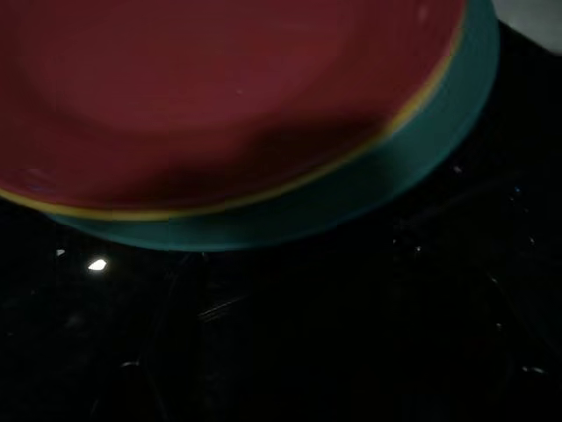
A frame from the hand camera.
* **camera range to the spot at pixel (120, 233):** 92 mm.
* **estimated 3D distance, the spot at pixel (153, 62) to the spot at pixel (231, 204):** 71 mm.
* **true distance the spot at pixel (221, 214) to the spot at pixel (197, 255):** 15 mm.
* **the spot at pixel (348, 217) to the spot at pixel (147, 132) straight line:** 69 mm.
